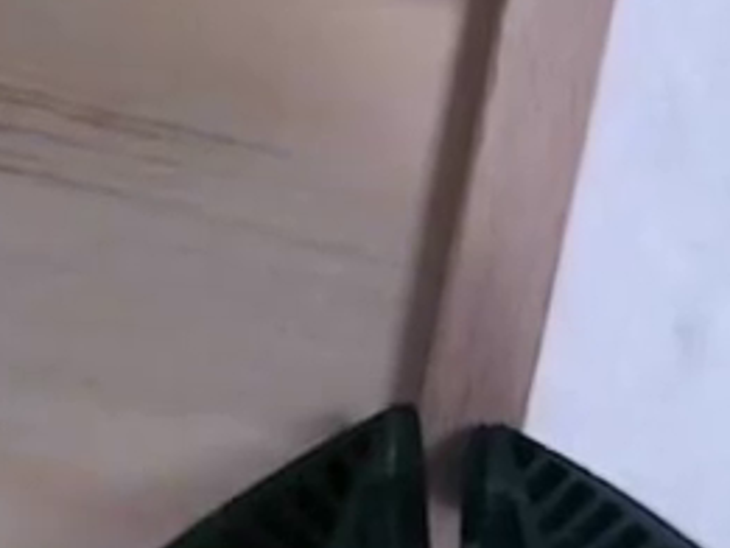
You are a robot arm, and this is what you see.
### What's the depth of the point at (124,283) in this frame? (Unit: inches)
5.6 in

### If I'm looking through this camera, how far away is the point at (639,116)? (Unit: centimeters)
13.4 cm

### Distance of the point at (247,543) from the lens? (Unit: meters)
0.109 m

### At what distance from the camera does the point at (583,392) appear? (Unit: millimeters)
141 mm

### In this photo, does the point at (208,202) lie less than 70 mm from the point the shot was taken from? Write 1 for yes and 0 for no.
0

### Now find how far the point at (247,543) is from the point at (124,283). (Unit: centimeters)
4.2 cm

